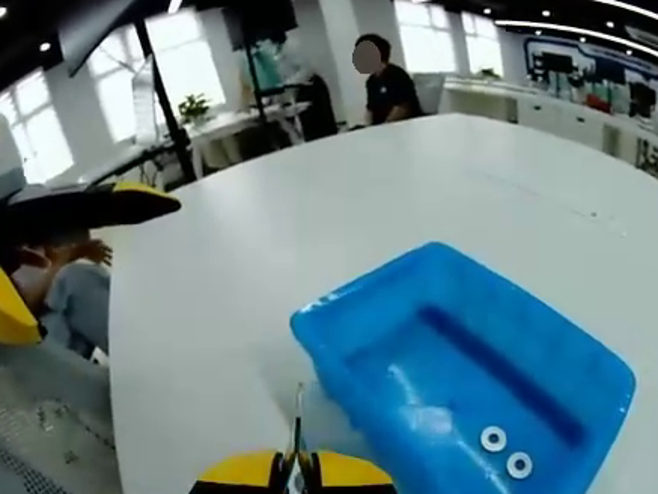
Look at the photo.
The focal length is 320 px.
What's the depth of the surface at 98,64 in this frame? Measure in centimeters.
266.5 centimeters
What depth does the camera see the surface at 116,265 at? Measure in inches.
15.5 inches
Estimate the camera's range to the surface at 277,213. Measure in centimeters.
43.8 centimeters
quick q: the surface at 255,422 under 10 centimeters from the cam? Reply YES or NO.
NO
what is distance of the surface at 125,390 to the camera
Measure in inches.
7.7 inches
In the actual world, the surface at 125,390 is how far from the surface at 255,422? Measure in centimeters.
11.9 centimeters
